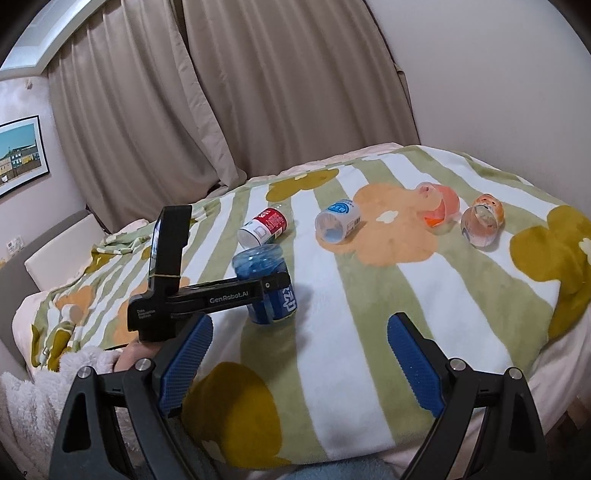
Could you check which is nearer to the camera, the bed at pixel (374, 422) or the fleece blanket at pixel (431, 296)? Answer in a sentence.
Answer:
The bed is the nearer one.
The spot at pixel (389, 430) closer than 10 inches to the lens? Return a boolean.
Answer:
true
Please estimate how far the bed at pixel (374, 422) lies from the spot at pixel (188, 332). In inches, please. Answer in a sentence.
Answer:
The distance is about 7.1 inches.
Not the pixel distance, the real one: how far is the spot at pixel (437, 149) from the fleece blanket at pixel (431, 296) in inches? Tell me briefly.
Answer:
Best guess: 19.6 inches.
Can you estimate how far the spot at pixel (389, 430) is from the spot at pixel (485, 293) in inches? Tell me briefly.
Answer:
Straight line: 7.0 inches.
